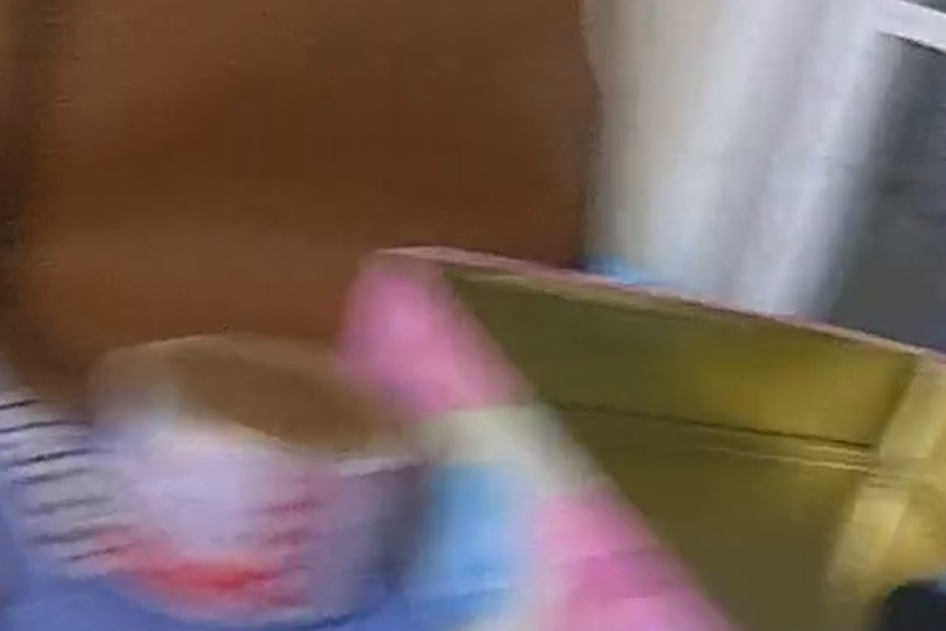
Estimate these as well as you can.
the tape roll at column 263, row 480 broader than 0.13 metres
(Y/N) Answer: N
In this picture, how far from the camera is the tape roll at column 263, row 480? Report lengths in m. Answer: 0.315 metres
